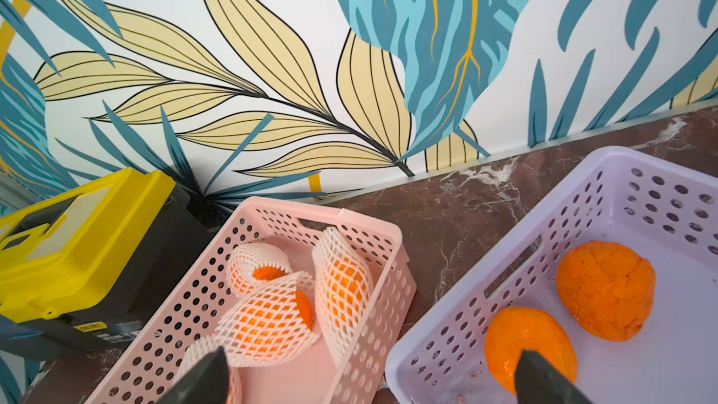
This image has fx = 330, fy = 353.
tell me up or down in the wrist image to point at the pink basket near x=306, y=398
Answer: Down
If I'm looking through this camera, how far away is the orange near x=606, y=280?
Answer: 23.2 centimeters
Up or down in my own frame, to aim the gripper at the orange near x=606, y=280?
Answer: Down
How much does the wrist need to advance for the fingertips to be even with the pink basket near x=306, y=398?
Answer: 13.6 centimeters
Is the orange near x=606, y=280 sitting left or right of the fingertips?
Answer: Right
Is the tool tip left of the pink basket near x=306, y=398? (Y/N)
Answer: N
